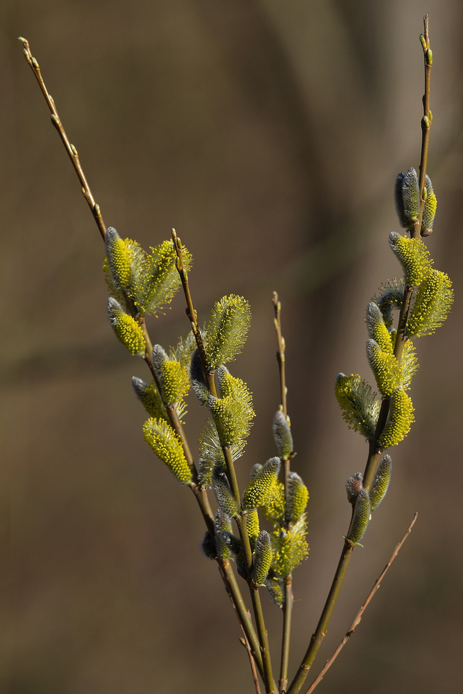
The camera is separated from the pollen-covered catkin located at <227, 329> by 298 millimeters.
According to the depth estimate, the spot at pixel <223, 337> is 299 millimeters from the camera.
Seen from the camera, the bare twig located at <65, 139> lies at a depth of 299 millimeters.
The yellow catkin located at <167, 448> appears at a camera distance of 316 millimeters.
